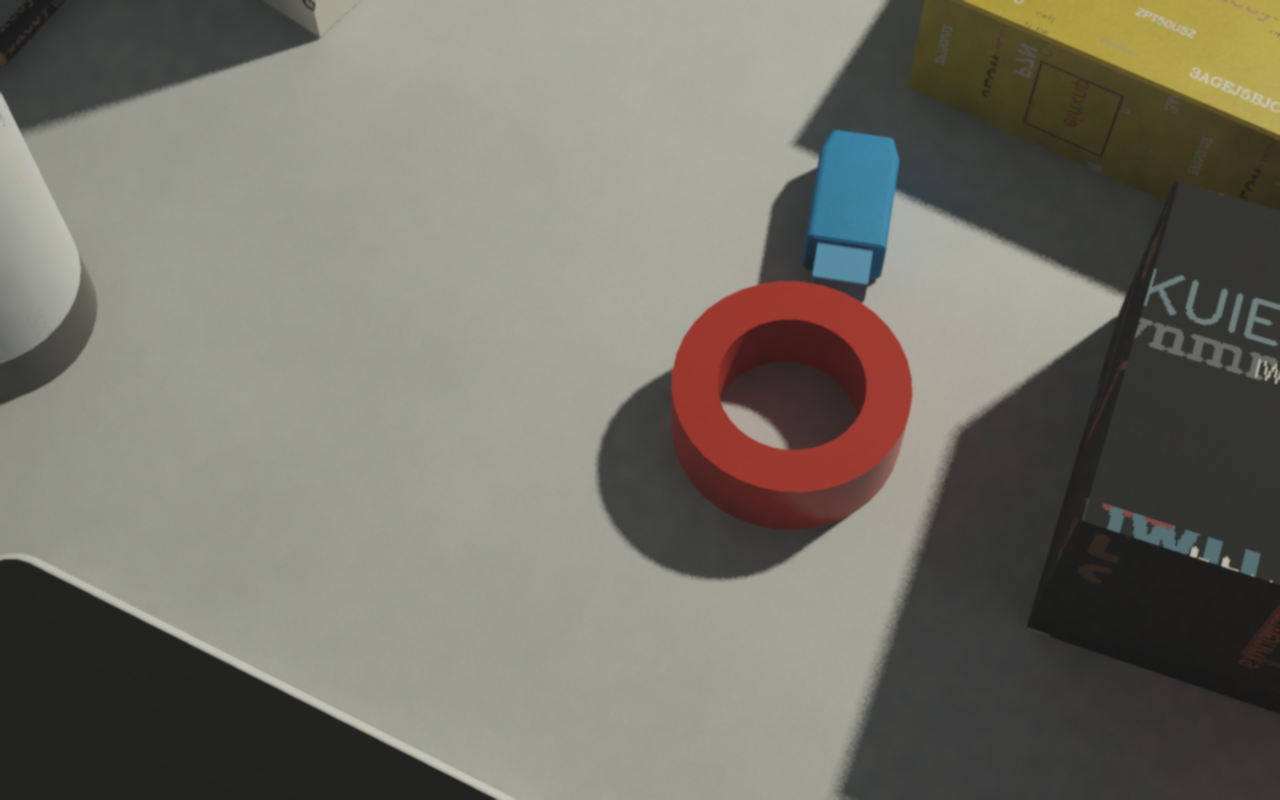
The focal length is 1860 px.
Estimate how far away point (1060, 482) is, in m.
0.408
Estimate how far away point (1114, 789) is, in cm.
37.6
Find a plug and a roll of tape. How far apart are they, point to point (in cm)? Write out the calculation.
Plug: at (851, 211), depth ≈ 42.5 cm
Roll of tape: at (819, 344), depth ≈ 41.3 cm
Offset in the image plane ≈ 3.2 cm
Depth offset = 42.5 - 41.3 = 1.2 cm
Total distance = sqrt(offset in the image plane^2 + depth offset^2) = sqrt(3.2^2 + 1.2^2) = 3.4 cm
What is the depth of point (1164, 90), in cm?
41.3
